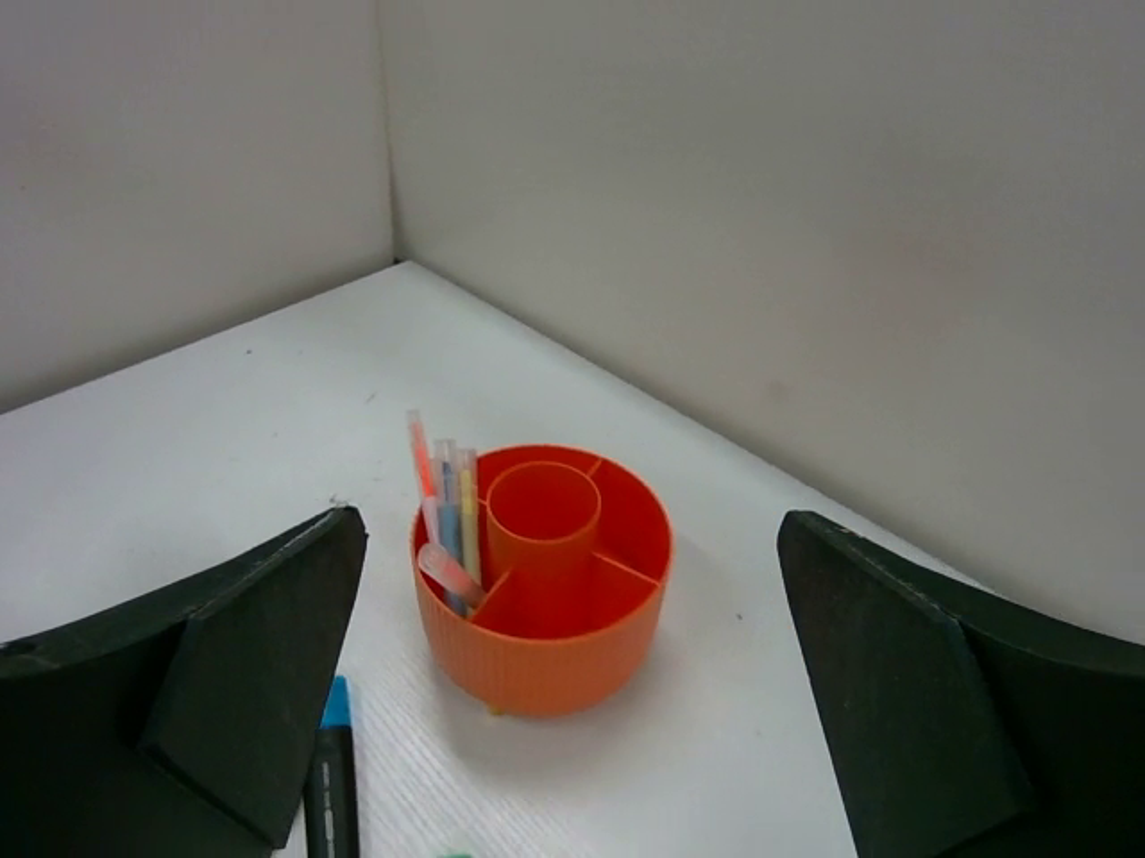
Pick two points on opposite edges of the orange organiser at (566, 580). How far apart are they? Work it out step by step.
Real size ≈ 16.2 cm
Edge pixels: (542, 445), (542, 715)
Apparent size = 715 - 445 = 270 px
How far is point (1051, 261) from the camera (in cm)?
39.9
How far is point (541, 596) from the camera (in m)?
0.382
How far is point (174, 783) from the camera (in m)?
0.081
